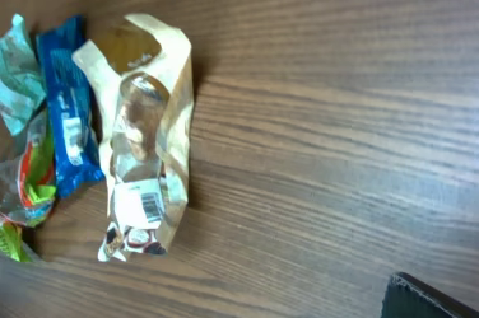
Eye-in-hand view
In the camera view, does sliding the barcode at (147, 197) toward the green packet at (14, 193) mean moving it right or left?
left
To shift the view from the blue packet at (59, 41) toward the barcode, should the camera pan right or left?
right
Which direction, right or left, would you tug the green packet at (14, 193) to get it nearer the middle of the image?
right
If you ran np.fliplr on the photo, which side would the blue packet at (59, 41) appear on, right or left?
right
